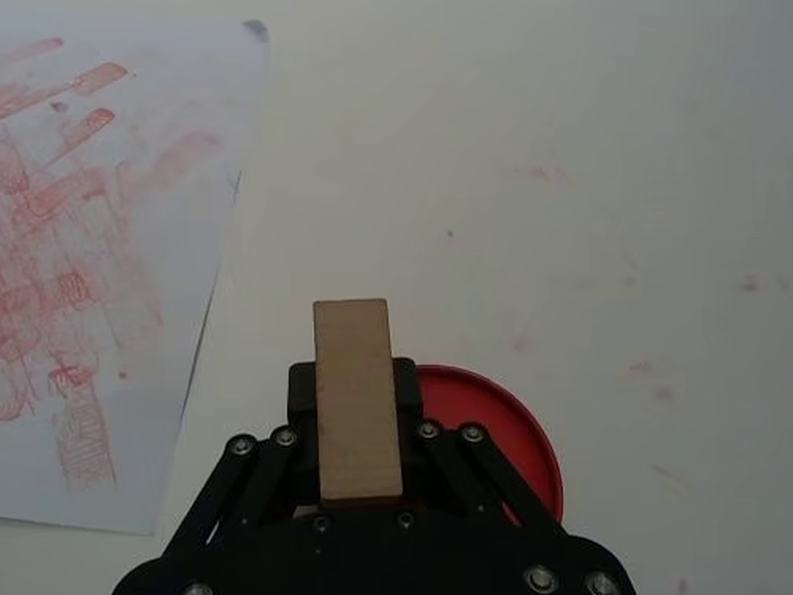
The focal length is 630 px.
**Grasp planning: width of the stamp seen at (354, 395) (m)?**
0.018 meters

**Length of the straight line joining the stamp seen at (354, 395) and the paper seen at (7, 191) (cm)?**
14.8 centimeters

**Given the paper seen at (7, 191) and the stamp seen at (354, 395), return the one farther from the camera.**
the paper

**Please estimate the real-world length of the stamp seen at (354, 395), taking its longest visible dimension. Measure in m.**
0.045 meters

